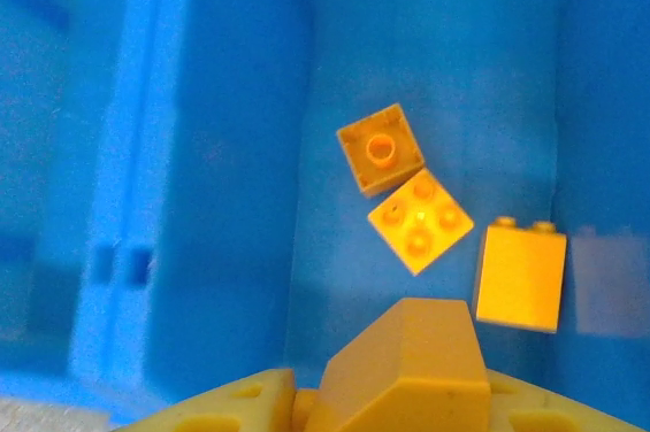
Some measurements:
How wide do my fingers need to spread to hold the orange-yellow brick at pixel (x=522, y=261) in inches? ~1.3in.
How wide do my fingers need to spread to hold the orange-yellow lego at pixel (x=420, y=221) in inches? ~1.3in.
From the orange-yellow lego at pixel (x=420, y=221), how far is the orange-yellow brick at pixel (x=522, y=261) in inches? ~1.7in.
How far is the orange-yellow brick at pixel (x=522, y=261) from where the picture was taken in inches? ~7.1in.
